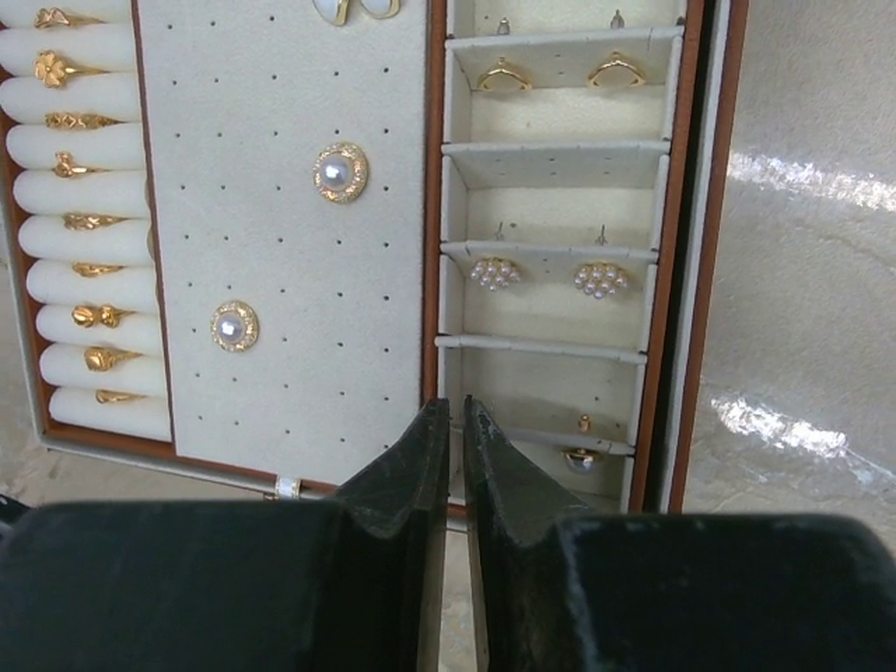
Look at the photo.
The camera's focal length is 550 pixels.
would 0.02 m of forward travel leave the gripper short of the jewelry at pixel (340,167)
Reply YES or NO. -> YES
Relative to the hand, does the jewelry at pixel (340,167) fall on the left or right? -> left
